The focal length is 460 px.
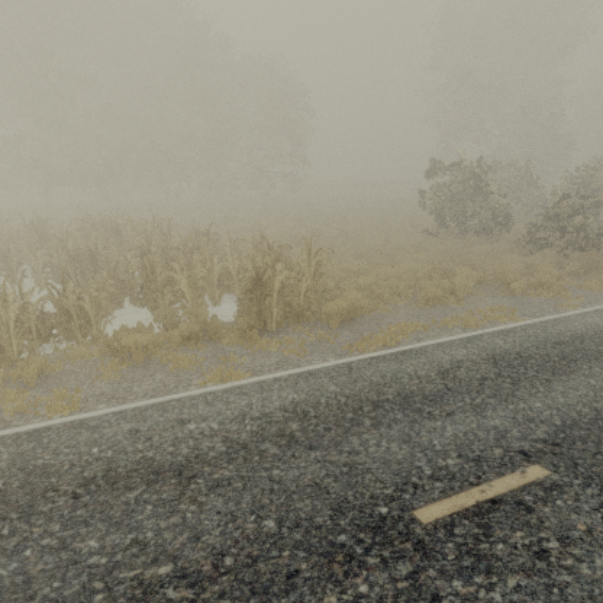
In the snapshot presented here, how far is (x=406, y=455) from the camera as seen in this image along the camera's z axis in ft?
18.1

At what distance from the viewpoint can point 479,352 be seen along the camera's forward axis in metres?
8.69

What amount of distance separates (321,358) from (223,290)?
4557 millimetres

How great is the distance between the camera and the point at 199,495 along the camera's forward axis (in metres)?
4.74

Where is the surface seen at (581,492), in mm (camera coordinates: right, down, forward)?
(2829, 1945, 5052)

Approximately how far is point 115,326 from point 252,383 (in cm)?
616

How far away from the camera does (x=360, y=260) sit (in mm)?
16204

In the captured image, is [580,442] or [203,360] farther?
[203,360]

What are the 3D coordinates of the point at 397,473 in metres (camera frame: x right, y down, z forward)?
(1.03, 1.88, 5.21)

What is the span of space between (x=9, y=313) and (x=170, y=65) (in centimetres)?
3137

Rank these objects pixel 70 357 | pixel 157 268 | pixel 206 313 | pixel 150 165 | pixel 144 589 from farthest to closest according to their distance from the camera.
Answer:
1. pixel 150 165
2. pixel 157 268
3. pixel 206 313
4. pixel 70 357
5. pixel 144 589

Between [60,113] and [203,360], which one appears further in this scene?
[60,113]

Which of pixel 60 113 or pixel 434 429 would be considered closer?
pixel 434 429

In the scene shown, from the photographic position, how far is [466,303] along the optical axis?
12372 mm

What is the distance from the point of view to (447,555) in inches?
164

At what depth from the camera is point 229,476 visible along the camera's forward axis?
5.05 meters

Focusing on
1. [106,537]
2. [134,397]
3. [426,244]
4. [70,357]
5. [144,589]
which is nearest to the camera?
[144,589]

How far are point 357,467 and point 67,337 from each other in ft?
24.9

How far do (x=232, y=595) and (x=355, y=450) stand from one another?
2349 millimetres
